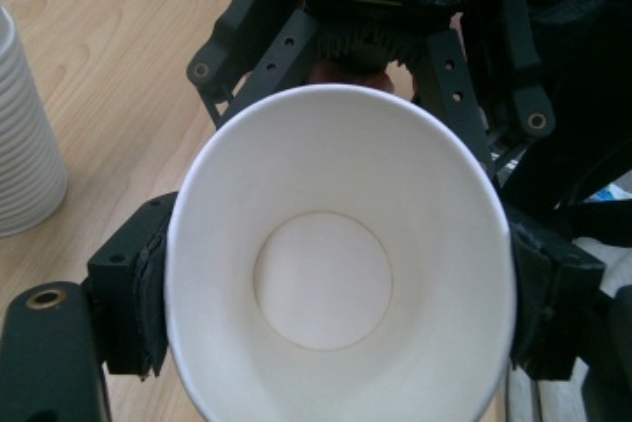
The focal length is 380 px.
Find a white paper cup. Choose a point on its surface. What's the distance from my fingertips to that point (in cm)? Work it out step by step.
Where the fingertips would meet: at (315, 236), depth ≈ 11.4 cm
White paper cup: at (341, 292), depth ≈ 10.6 cm
Ahead = object depth - fingertip depth = 10.6 - 11.4 = -0.8 cm
Right of the fingertips ≈ 0.7 cm
Down from the fingertips ≈ 1.5 cm
Straight-line distance = √(ahead² + right² + down²) = √((-0.8)² + 0.7² + 1.5²) = 1.8 cm
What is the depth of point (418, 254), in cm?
9.2
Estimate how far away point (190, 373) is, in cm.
7.1
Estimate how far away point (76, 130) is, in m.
0.266
